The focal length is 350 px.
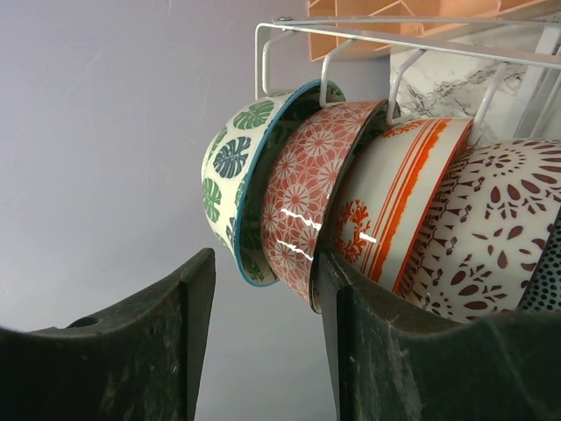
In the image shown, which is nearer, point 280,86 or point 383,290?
point 383,290

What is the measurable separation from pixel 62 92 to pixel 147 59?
101 mm

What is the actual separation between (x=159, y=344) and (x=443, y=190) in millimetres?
114

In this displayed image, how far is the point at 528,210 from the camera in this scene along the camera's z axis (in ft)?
0.366

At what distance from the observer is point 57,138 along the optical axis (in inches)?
15.46

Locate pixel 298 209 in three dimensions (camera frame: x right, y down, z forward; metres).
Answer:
(0.007, -0.001, 0.143)

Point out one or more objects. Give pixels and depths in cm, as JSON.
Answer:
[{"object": "speckled bowl", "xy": [545, 286], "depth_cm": 10.7}]

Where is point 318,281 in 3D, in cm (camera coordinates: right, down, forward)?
(1.6, 3.0, 15.1)

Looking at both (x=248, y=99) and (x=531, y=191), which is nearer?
(x=531, y=191)

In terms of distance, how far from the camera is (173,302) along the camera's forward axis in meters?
0.089

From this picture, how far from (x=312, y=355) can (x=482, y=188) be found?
1.680 feet

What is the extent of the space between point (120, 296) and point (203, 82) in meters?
0.301

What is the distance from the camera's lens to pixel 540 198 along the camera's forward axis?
0.111 m

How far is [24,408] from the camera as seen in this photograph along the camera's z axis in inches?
1.64

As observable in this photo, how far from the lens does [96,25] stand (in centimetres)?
37.3

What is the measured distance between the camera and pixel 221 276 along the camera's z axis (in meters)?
0.492

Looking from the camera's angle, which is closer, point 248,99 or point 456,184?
point 456,184

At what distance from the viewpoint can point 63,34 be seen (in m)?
0.368
